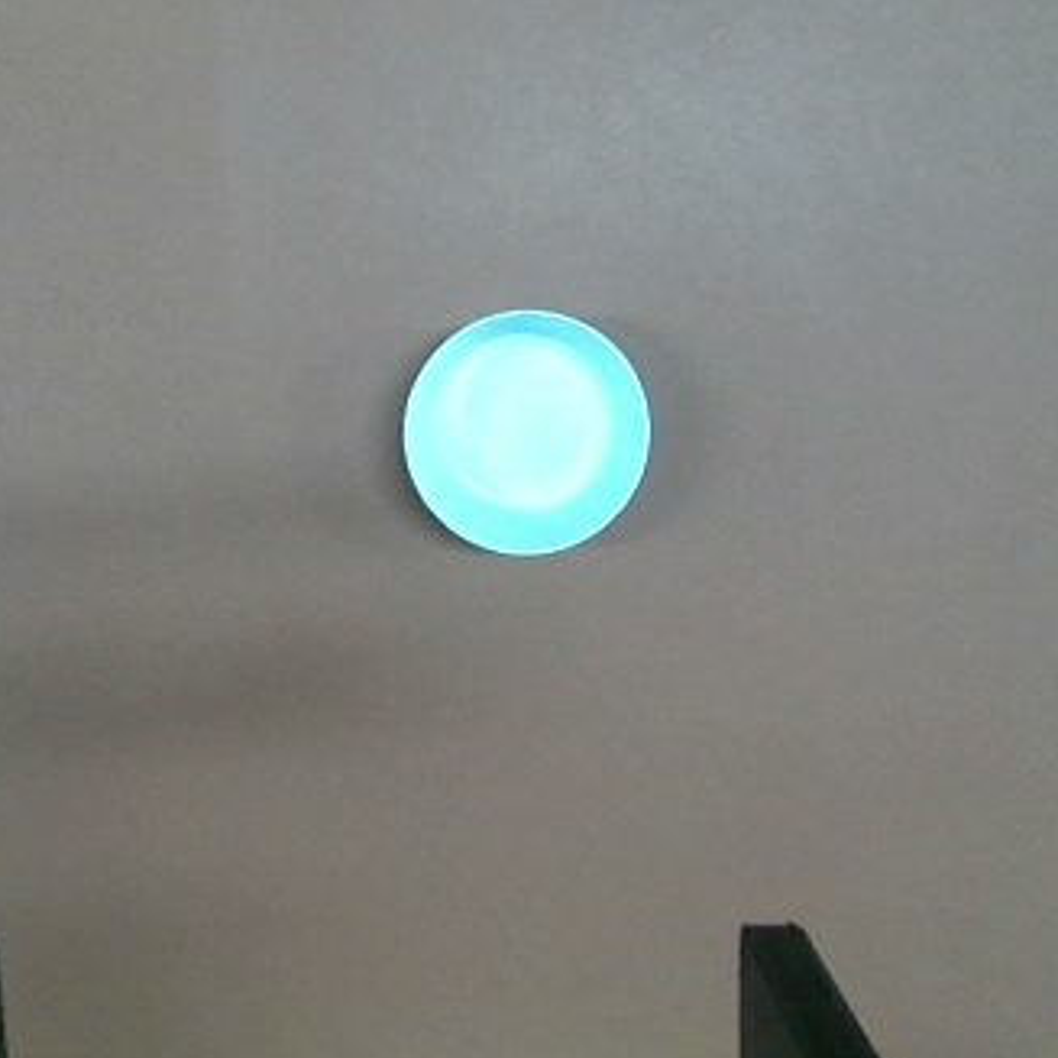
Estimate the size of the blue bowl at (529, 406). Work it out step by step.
Actual size ≈ 12.1 cm
Opposite edges: (527, 312), (527, 554)
Apparent size = 554 - 312 = 242 px
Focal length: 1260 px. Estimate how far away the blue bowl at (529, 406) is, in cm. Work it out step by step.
Depth = focal length * actual size / apparent size = 1260 * 12.1 / 242 = 63.0 cm
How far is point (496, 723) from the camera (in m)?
0.680
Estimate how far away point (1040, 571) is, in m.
0.658
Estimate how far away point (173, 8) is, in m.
0.611
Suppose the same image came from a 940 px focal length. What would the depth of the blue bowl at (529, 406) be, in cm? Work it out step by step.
Depth = focal length * actual size / apparent size = 940 * 12.1 / 242 = 47.0 cm
